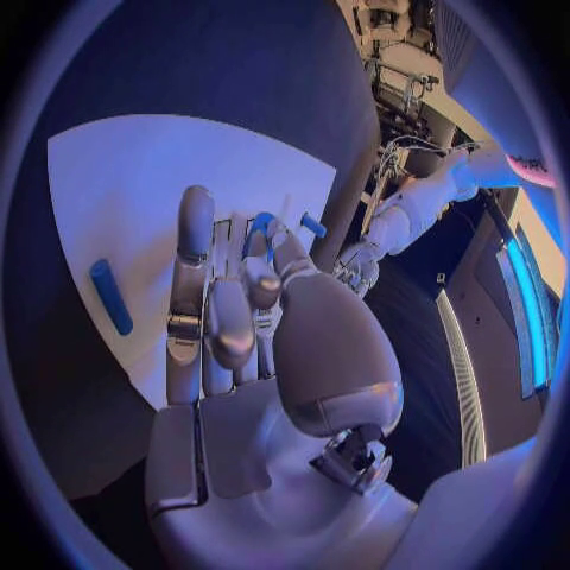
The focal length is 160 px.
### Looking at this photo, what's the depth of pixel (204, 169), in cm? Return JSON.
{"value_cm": 10.2}

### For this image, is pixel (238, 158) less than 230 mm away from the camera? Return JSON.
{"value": true}

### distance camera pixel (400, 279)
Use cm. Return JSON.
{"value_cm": 193.1}

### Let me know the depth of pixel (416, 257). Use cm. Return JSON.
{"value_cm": 201.2}

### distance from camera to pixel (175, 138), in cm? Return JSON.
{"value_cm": 7.3}

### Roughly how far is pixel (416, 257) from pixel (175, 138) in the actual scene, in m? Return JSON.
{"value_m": 2.954}

